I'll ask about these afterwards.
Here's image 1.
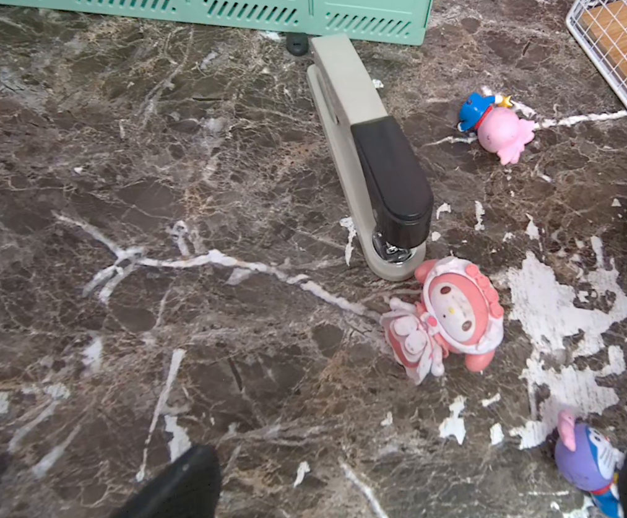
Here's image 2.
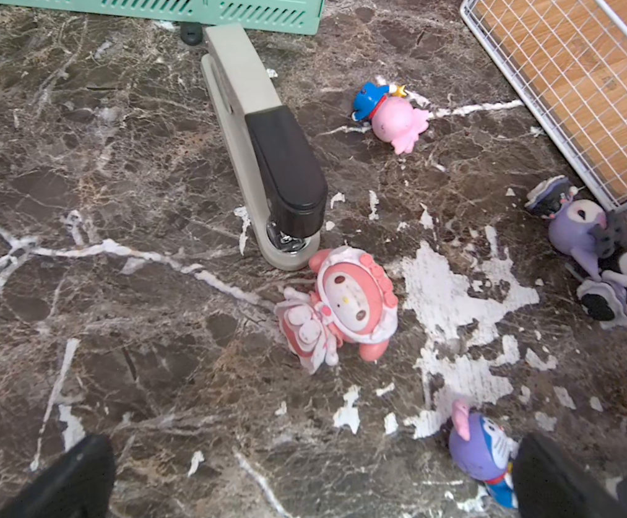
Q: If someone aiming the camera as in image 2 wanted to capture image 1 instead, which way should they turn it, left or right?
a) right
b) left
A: b)
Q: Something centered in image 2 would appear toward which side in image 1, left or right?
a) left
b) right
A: b)
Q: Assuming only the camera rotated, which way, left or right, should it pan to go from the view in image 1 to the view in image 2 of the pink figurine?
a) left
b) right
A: b)
